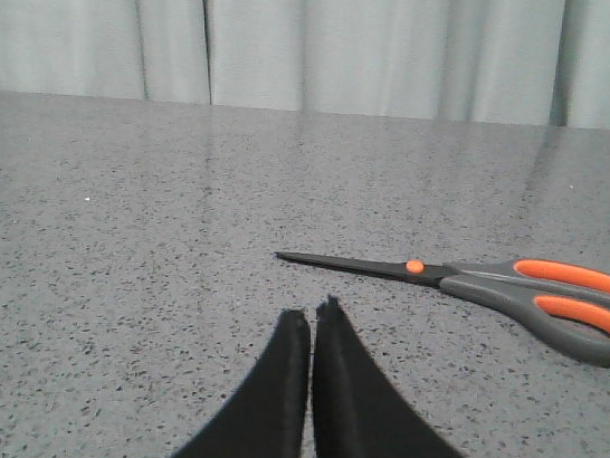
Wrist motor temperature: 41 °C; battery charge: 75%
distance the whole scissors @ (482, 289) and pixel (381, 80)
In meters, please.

Roughly 0.372 meters

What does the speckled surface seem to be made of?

It looks like stone or a stone-like composite.

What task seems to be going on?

The gripper may be about to pick up the scissors.

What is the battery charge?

75%

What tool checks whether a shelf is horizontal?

A spirit level

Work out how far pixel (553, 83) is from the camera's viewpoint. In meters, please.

Roughly 0.632 meters

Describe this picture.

A pair of scissors with grey and orange handles lies on a speckled grey surface, with a pale panelled backdrop behind and a blurry dark gripper part in front.

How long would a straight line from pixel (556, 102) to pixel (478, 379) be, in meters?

Roughly 0.510 meters

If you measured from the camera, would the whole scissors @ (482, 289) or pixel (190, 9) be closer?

The whole scissors @ (482, 289)

